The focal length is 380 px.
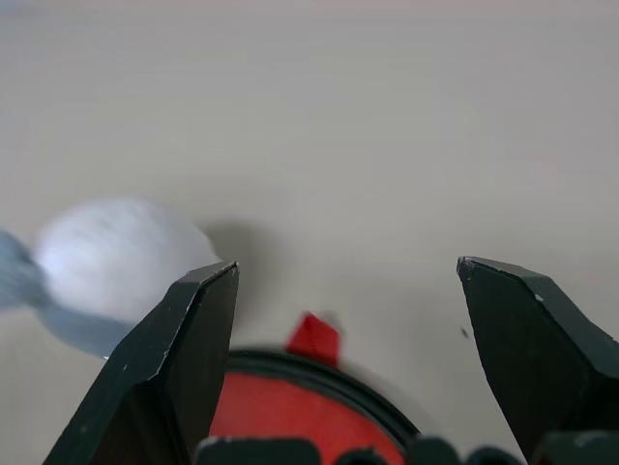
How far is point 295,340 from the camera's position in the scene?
189 millimetres

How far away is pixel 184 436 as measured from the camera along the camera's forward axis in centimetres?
6.3

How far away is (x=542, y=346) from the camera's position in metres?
0.068

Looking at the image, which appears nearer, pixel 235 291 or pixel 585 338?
pixel 585 338

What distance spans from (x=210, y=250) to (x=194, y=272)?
3.78 inches

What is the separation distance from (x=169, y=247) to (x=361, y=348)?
0.331ft

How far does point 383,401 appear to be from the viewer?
0.534 feet

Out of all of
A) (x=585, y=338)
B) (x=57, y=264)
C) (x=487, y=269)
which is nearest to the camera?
(x=585, y=338)

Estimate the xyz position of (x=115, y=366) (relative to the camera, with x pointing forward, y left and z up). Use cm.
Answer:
(6.0, 3.1, -2.2)

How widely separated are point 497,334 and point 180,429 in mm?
67

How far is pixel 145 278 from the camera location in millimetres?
151

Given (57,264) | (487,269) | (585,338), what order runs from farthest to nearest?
(57,264) > (487,269) > (585,338)

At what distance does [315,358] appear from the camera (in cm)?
18.1

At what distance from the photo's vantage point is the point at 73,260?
0.470ft

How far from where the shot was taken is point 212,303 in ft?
0.260

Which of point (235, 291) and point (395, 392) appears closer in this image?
point (235, 291)

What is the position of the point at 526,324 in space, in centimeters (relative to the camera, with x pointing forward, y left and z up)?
(7.3, -4.2, -1.8)

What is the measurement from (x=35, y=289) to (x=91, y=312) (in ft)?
0.071

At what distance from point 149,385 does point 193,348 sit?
12mm

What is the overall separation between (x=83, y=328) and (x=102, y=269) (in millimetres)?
24

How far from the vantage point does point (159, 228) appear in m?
0.163

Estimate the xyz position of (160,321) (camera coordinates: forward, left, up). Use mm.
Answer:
(68, 26, -16)
